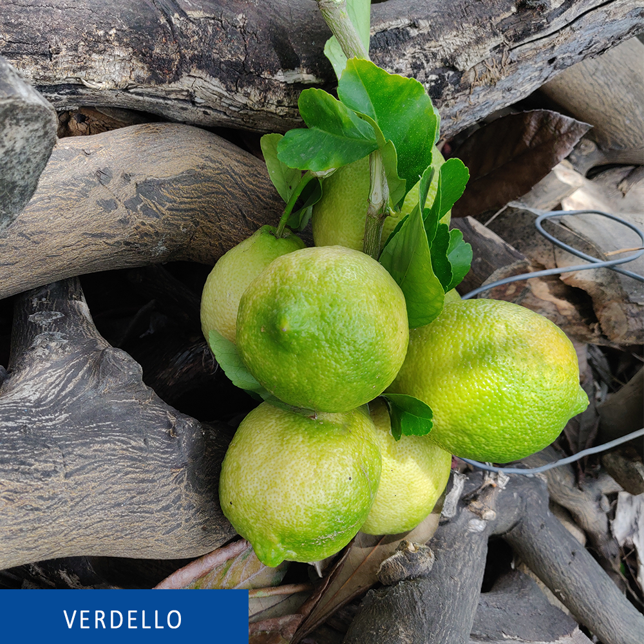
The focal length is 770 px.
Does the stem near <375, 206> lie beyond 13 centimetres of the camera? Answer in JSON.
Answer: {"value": true}
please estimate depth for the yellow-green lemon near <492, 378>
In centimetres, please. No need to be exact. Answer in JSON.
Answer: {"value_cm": 30}
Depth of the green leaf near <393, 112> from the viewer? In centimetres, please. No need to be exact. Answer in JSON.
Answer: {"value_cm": 29}
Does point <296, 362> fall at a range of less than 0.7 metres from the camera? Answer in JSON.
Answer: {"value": true}
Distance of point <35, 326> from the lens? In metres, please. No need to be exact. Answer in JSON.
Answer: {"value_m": 0.35}
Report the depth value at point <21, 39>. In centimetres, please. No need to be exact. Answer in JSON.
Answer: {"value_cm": 31}
